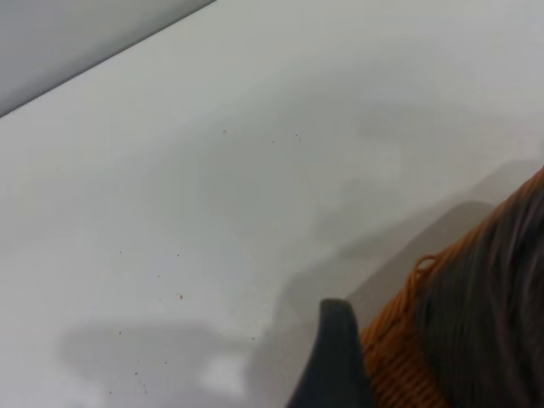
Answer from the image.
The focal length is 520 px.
1. Guess how far the spot at pixel [150, 303] is from the lens.
36.3 centimeters
2. Guess how far the spot at pixel [95, 357] is from the lens.
34.7 centimeters
3. Guess how far the spot at pixel [77, 184] is from the lens.
38.1 centimeters
4. Guess how far the spot at pixel [113, 63] is from the lens.
41.5 centimeters
5. Guess how far the spot at pixel [302, 61] is from the lens.
44.3 centimeters
6. Guess how far the spot at pixel [273, 238] is from the lens.
39.1 centimeters
7. what depth is the spot at pixel [478, 183] at
41.7 centimeters
